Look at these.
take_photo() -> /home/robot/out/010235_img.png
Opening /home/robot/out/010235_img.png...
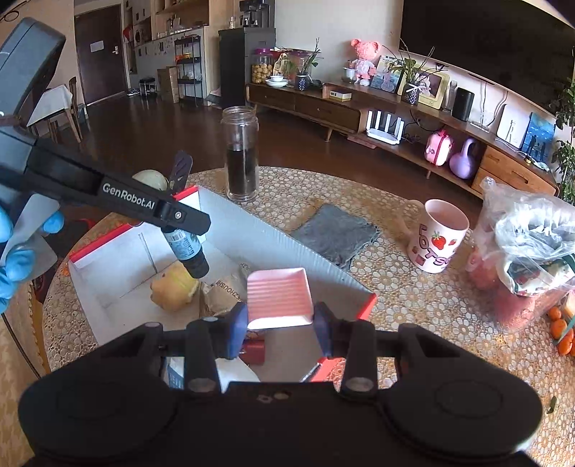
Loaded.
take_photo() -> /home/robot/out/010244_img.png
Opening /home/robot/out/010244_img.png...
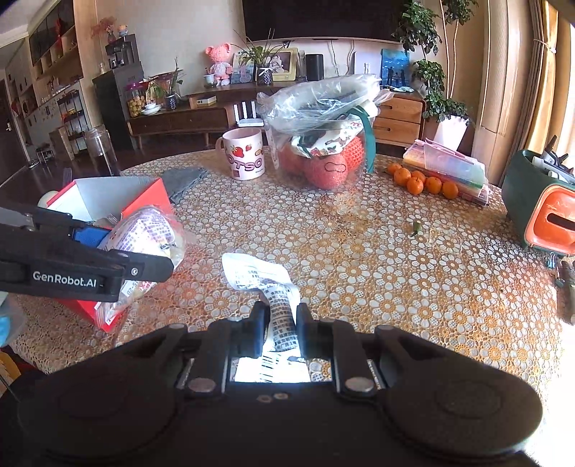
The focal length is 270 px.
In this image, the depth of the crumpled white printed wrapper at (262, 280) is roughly 0.143 metres.
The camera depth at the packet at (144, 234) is 0.166 metres.
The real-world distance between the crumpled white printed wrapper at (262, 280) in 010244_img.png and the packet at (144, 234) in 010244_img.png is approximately 0.091 metres.
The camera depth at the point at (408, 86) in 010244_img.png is 1.448 metres.
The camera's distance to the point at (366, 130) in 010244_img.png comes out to 0.374 metres.
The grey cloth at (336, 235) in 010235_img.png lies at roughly 0.435 metres from the camera.
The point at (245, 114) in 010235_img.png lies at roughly 0.402 metres from the camera.
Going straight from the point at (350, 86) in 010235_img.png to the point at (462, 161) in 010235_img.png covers 0.927 metres.
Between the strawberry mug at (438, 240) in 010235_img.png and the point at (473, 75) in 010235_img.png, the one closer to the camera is the strawberry mug at (438, 240) in 010235_img.png.
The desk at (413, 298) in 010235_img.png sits 0.357 metres from the camera.
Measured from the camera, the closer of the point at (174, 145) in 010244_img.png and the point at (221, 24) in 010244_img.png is the point at (221, 24) in 010244_img.png.
